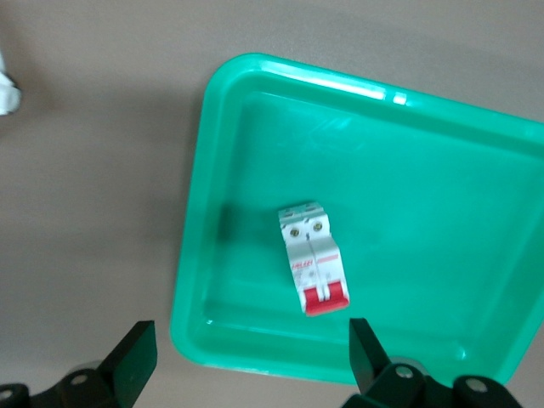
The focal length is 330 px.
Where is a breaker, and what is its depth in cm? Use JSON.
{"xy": [312, 268], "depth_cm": 22.8}
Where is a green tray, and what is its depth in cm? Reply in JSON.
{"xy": [256, 128], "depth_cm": 26.0}
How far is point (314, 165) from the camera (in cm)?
27.2
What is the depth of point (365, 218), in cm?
28.9
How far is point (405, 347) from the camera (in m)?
0.336
